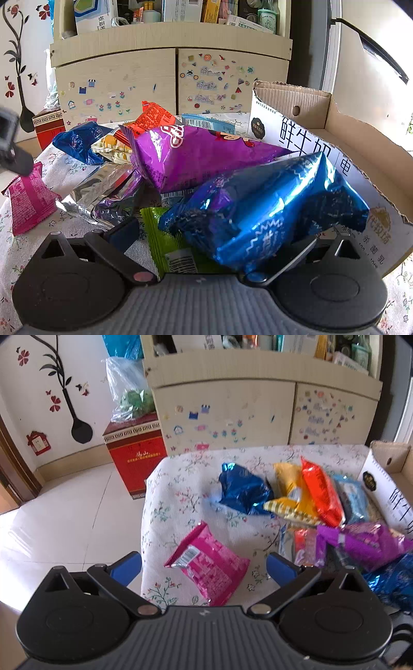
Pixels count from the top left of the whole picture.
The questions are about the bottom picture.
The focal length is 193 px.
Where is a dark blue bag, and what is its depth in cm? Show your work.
Pixel: (243, 489)
Edge pixels: (220, 484), (274, 496)
Span in the image = sqrt((274 - 220)^2 + (496 - 484)^2) = 55 px
Actual span ≈ 7.2 cm
Depth = focal length * actual span / span in the image = 193 * 7.2 / 55 = 25.3 cm
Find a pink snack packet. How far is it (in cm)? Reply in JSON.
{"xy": [209, 567], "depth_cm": 18.9}
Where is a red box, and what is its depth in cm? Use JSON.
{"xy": [134, 456], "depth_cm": 57.5}
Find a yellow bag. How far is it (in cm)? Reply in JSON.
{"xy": [292, 494], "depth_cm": 21.4}
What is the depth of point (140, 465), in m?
0.603
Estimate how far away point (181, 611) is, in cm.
5.8
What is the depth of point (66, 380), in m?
0.547
